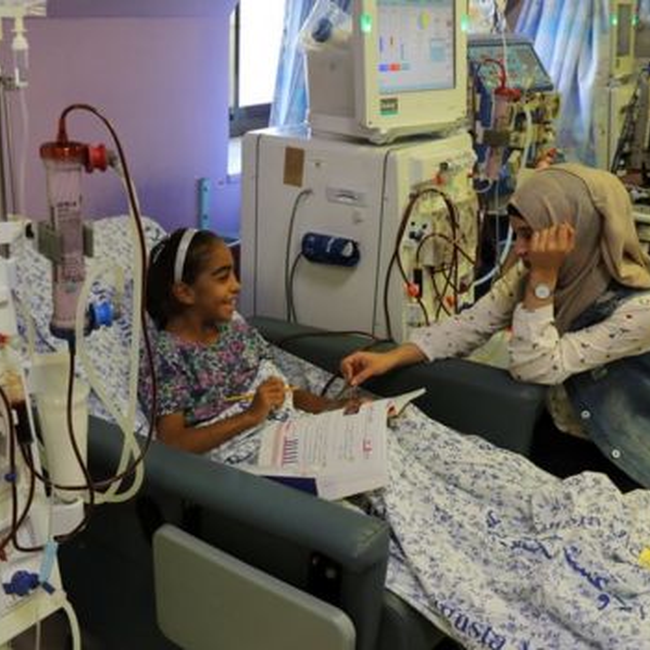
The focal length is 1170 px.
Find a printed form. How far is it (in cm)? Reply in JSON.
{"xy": [332, 449], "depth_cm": 237.8}
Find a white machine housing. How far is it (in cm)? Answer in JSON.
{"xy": [360, 219], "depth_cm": 283.0}
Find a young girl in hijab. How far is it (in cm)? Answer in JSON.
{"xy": [580, 339], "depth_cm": 249.7}
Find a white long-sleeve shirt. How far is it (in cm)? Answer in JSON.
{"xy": [545, 339], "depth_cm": 250.1}
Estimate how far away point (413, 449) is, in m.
2.487
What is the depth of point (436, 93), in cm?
291.6
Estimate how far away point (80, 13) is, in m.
2.787
